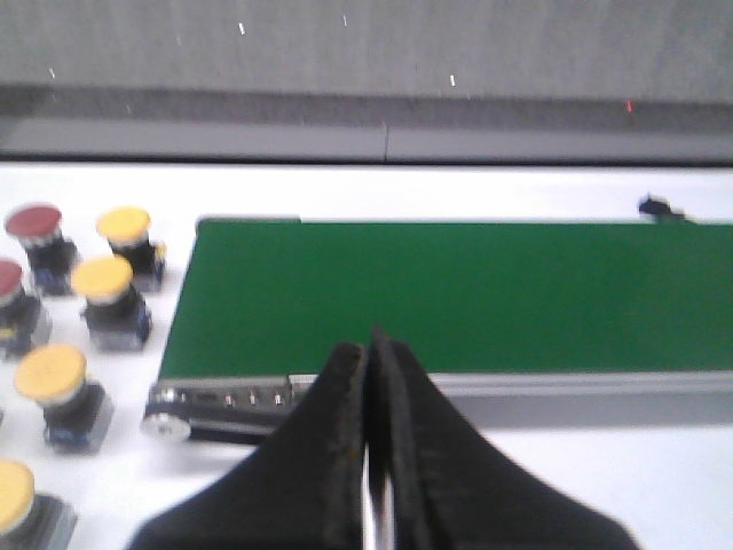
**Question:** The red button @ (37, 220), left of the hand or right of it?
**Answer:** left

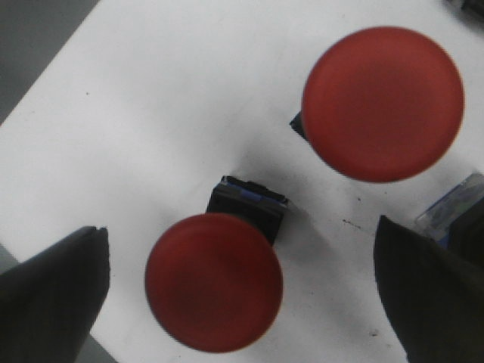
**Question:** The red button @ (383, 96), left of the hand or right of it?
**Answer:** right

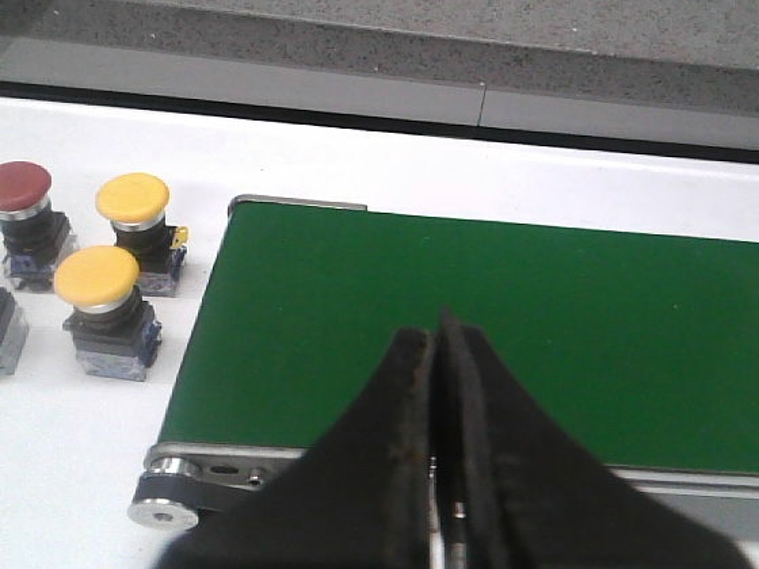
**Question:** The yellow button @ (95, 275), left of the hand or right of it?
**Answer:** left

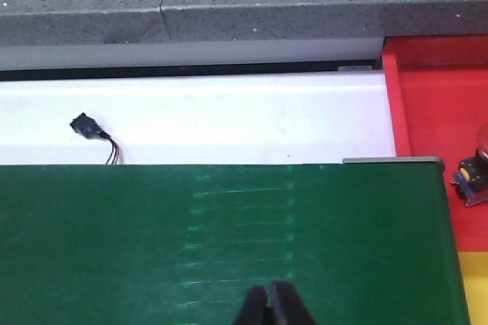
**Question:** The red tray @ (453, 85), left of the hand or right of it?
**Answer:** right

